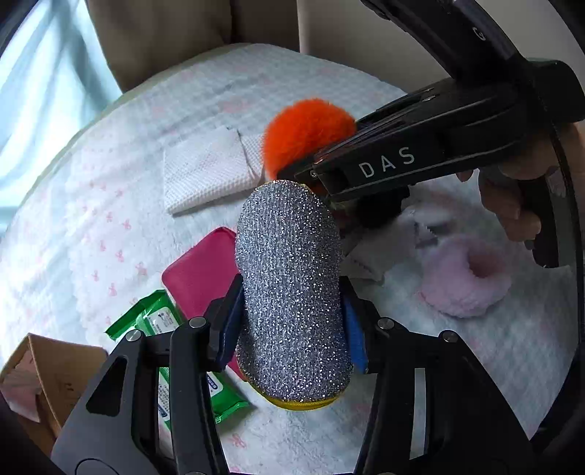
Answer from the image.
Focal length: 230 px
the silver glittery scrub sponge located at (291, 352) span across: 4 cm.
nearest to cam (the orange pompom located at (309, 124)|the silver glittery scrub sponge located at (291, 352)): The silver glittery scrub sponge.
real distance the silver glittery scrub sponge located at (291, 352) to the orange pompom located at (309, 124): 12 cm.
